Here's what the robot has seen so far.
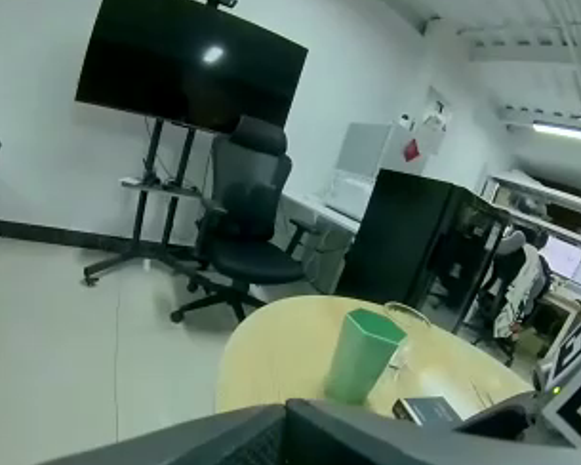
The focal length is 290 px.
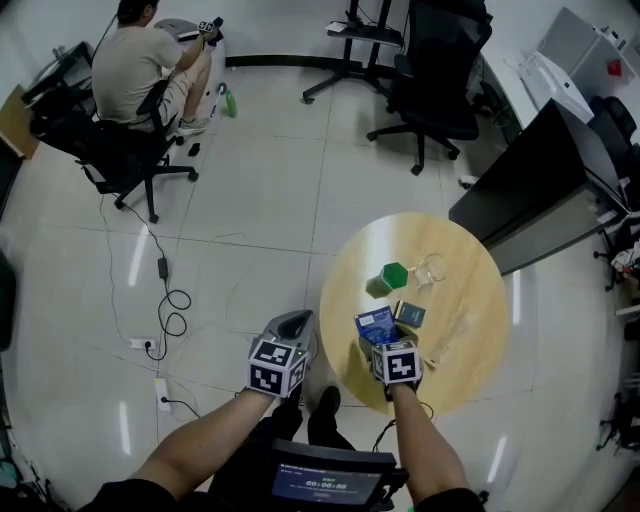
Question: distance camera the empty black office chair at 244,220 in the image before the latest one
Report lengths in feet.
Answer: about 8.0ft

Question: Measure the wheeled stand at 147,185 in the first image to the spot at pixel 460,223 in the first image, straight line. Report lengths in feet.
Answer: about 6.8ft

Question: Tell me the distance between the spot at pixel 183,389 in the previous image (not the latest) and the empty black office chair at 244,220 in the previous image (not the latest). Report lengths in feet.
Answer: about 4.6ft

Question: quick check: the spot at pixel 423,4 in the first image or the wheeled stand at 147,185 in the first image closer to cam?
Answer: the wheeled stand at 147,185 in the first image

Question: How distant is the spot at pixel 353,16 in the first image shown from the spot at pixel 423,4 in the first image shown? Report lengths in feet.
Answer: about 4.4ft

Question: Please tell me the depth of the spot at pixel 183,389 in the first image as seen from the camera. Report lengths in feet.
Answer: about 5.0ft

